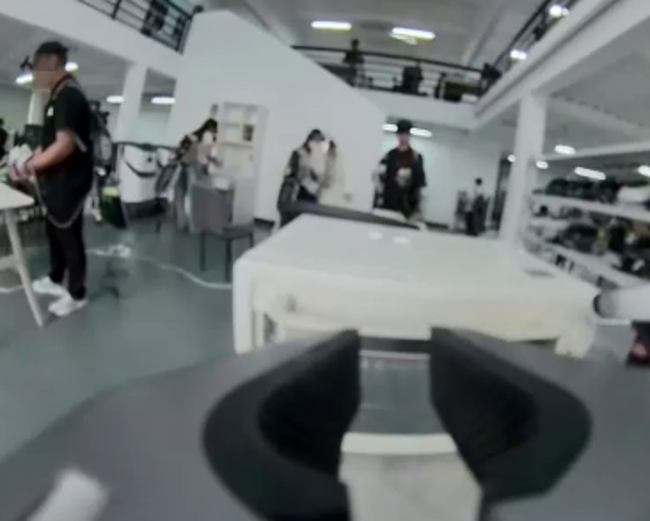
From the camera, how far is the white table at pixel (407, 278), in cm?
26.1 cm
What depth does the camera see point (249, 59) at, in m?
3.502 m
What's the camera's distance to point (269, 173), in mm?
3985 mm
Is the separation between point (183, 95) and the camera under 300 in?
Yes
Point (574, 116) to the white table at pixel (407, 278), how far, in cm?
425.5 cm
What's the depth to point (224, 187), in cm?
348.5 cm
